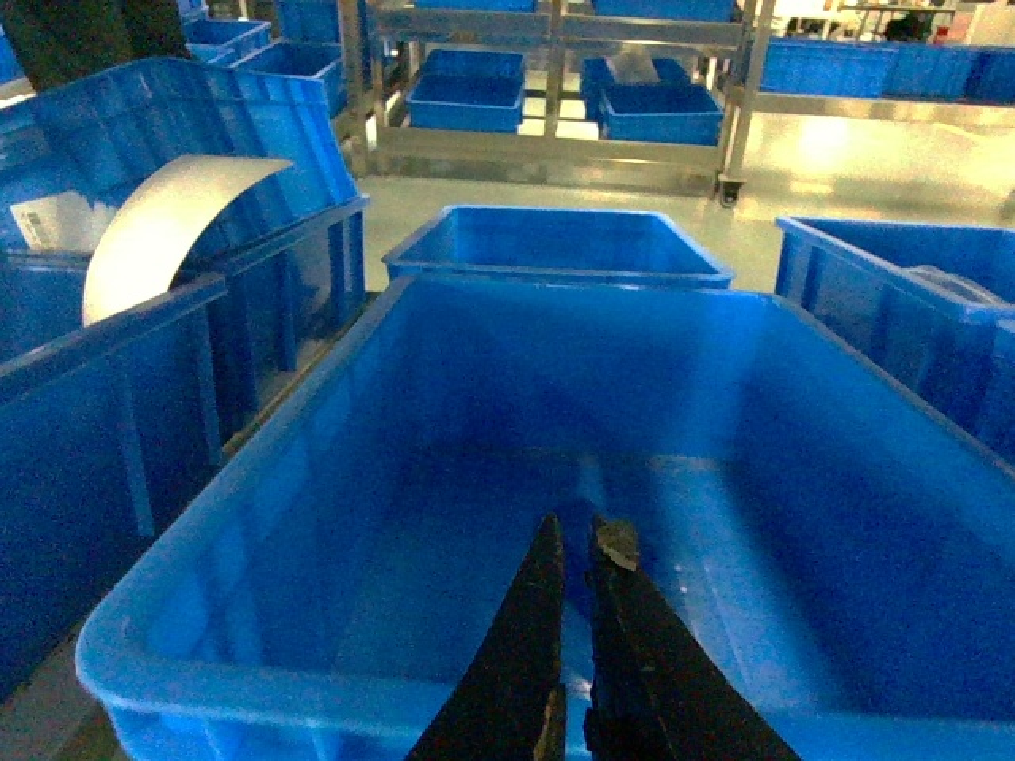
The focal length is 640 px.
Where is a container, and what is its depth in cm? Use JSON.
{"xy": [492, 241], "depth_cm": 97.3}
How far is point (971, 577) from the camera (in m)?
0.273
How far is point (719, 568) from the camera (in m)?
0.451
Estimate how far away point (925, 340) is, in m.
0.578
